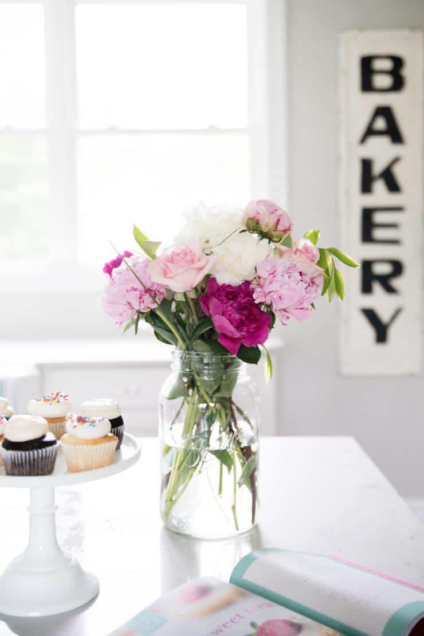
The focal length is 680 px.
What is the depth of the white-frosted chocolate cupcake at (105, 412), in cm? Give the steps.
Edges: (81, 403), (121, 444)
True size ≈ 8.4 cm
Size in pixels = √((121 − 81)² + (444 − 403)²) = 57 px
Distance from the camera = focal length × true size / size in pixels = 680 × 8.4 / 57 = 100.2 cm
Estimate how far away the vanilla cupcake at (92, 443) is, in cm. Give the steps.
Edges: (78, 413), (78, 472)
True size ≈ 7.7 cm
Size in pixels = 472 − 413 = 59 px
Distance from the camera = focal length × true size / size in pixels = 680 × 7.7 / 59 = 88.7 cm
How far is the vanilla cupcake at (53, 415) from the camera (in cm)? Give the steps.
Edges: (58, 391), (58, 439)
True size ≈ 7.1 cm
Size in pixels = 439 − 391 = 48 px
Distance from the camera = focal length × true size / size in pixels = 680 × 7.1 / 48 = 100.6 cm
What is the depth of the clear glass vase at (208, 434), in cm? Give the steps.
Edges: (208, 352), (208, 540)
True size ≈ 27.8 cm
Size in pixels = 540 − 352 = 188 px
Distance from the camera = focal length × true size / size in pixels = 680 × 27.8 / 188 = 100.6 cm
